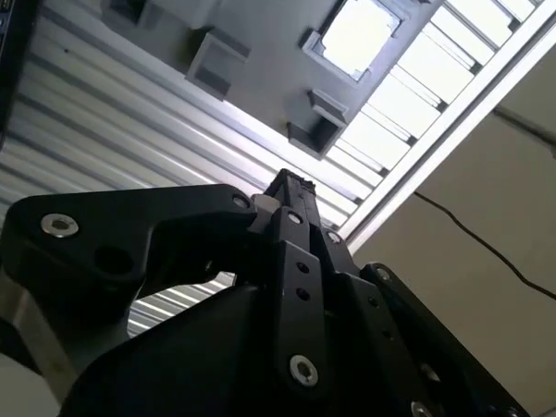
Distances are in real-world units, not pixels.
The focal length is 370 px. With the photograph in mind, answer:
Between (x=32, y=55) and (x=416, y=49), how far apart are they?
0.319 m

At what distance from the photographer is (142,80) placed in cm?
31.2

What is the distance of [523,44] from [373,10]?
138 millimetres

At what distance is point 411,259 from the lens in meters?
1.450

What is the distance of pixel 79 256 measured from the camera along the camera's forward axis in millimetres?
66

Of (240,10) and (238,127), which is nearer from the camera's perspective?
(240,10)

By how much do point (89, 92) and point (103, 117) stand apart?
0.077ft

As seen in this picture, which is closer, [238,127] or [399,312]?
[399,312]

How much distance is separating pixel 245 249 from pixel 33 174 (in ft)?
1.114

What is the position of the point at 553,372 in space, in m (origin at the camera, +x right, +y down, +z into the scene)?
(1.431, 0.851, 1.887)

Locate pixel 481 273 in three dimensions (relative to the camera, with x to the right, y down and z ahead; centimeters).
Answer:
(83.0, 26.4, 148.2)

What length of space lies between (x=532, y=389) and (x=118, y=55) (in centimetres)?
252.1

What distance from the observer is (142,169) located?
35.7cm

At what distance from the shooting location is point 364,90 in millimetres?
311

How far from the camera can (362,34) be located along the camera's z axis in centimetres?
27.6

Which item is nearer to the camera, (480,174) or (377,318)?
(377,318)

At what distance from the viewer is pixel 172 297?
1.458ft

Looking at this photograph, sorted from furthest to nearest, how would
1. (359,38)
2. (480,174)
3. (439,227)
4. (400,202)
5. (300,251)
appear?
(439,227) > (480,174) > (400,202) > (359,38) > (300,251)

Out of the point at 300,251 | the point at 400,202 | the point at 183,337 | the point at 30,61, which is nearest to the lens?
the point at 183,337

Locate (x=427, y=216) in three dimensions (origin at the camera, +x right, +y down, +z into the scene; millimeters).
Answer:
(549, 31, 1337)

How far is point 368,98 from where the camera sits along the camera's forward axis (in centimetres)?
31.8

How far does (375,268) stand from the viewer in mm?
114

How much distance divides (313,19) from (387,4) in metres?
0.056
